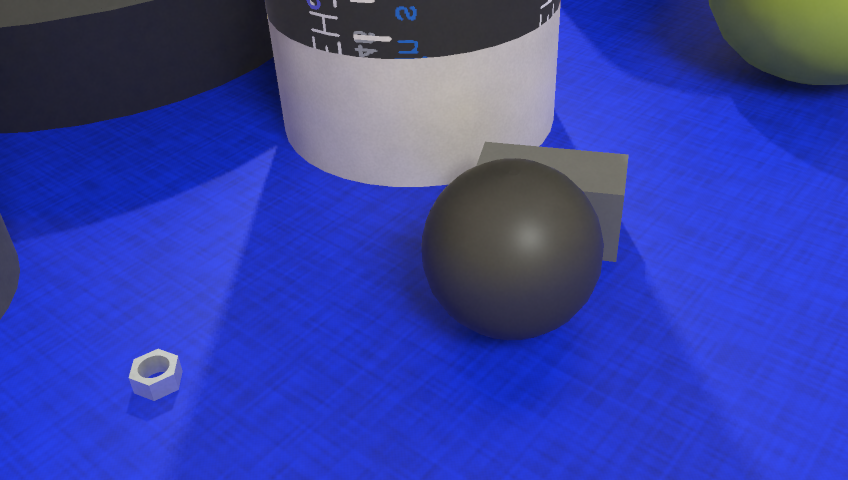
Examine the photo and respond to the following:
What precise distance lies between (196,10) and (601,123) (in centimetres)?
13.1

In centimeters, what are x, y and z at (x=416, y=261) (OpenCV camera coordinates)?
(-0.2, 0.6, 21.6)

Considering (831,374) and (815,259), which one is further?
(815,259)

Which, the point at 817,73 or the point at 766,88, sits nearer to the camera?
the point at 817,73

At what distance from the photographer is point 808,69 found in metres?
0.261

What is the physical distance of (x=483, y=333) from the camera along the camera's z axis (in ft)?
0.594

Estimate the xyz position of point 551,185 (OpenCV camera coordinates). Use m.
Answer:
(0.026, -0.011, 0.173)

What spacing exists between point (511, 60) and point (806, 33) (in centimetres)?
9.2

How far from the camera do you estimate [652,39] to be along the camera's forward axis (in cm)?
31.7

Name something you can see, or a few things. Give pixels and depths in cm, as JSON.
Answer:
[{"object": "ball", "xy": [512, 249], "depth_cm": 16.7}]

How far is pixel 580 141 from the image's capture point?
260mm

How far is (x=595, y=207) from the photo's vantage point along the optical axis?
205 mm

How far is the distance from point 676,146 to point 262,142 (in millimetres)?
128

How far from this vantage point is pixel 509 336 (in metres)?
0.179

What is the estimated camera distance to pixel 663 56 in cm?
30.5

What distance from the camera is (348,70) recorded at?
0.225m

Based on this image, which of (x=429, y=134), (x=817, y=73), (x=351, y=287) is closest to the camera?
(x=351, y=287)

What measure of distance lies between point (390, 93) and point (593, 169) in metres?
0.058
